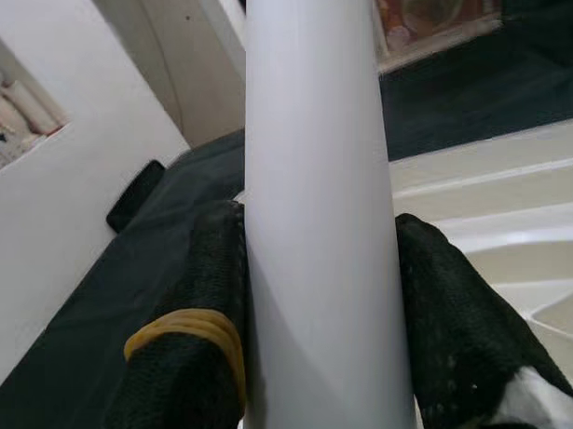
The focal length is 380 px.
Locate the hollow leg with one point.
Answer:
(320, 225)

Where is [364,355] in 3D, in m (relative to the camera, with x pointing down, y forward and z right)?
(0.026, 0.068, 0.014)

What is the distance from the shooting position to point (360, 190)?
7.7 centimetres

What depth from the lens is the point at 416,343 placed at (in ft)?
0.23

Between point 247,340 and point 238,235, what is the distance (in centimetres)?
2.1

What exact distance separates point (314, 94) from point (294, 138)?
10 millimetres

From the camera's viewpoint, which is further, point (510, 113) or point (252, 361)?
point (510, 113)

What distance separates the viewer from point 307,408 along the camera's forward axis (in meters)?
0.07

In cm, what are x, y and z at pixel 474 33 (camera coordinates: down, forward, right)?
(-31.1, 64.3, 32.3)

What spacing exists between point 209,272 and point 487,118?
1.449 feet

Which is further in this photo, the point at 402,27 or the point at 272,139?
the point at 402,27

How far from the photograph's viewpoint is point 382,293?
73mm

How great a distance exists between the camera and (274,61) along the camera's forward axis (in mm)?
83

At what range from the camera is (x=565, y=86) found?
1.335 feet

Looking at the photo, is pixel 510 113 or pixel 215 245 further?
pixel 510 113

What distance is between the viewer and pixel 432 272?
0.07 meters

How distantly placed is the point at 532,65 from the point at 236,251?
0.56 meters

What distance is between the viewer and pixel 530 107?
1.316 ft
